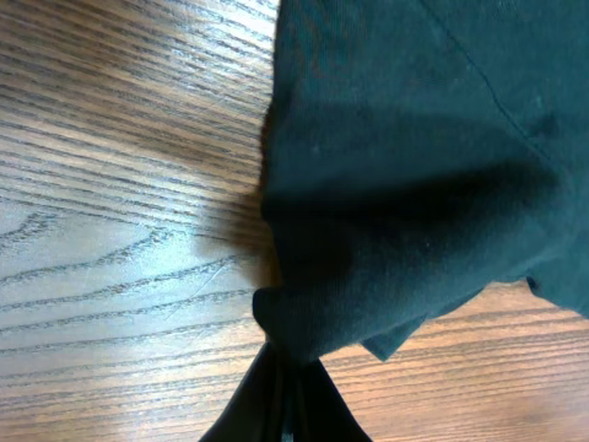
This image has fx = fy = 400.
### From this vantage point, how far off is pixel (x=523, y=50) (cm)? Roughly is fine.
13 centimeters.

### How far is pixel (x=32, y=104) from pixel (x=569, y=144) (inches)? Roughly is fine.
7 inches.

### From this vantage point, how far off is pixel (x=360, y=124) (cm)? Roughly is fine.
12 centimeters.

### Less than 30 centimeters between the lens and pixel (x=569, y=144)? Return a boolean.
True

